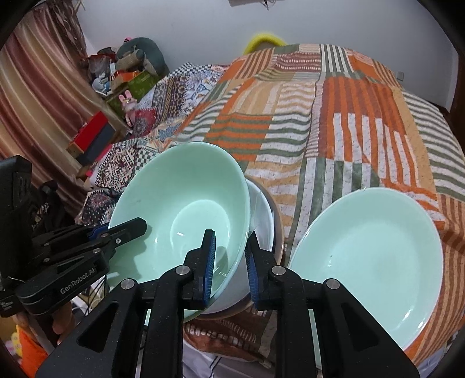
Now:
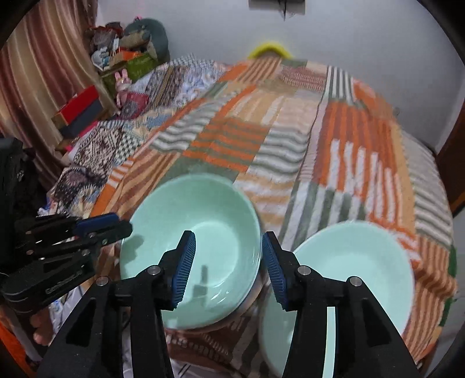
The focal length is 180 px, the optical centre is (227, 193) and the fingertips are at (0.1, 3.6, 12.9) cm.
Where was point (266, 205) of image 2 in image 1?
[278, 187]
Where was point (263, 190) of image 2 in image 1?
[273, 174]
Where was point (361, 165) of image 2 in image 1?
[366, 132]
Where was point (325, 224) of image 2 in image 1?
[339, 195]
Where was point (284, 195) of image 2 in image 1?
[294, 175]
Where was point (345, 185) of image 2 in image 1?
[352, 155]
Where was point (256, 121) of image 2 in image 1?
[258, 112]
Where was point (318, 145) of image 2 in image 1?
[320, 122]
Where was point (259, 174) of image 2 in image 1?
[267, 160]
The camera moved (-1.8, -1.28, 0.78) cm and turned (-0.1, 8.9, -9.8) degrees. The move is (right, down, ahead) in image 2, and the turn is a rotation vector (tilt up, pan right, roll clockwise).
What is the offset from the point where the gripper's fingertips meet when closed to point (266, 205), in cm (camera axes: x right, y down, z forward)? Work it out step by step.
In image 1: (278, 187)
Lens distortion: small
Without the rotation = (278, 187) rotated by (0.1, -8.9, 9.8) degrees = (249, 193)
Shift in x = 249 − 266 = -17 px
Pixels from centre = 249 − 227 = 22 px
Depth = (focal length × move right − pixels from centre × move ahead) ÷ shift = (180 × (-1.8) − 22 × 0.78) ÷ (-17) = (-324 − 17.16) ÷ (-17) = -341.16 ÷ (-17) = 20.1 cm
Right of the camera = (x − centre x) × depth ÷ focal length = (266 − 227) × 20.1 ÷ 180 = 4.4 cm
Down from the camera = (y − centre y) × depth ÷ focal length = (205 − 193) × 20.1 ÷ 180 = 1.3 cm
Offset = (right, down, depth) − fingertips = (4.4, 1.3, 20.1) − (0.1, 3.6, 12.9) = (4.3, -2.3, 7.2) cm
Is that point where the fingertips would close? no
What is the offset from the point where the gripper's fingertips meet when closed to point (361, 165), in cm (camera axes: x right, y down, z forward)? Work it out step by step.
In image 1: (366, 132)
Lens distortion: too large to triangulate
Estimated depth ≈ 20.6 cm
Right of the camera ≈ 19.4 cm
Down from the camera ≈ -4.1 cm
Offset = (right, down, depth) − fingertips = (19.4, -4.1, 20.6) − (0.1, 3.6, 12.9) = (19.3, -7.7, 7.7) cm
Is that point where the fingertips would close? no
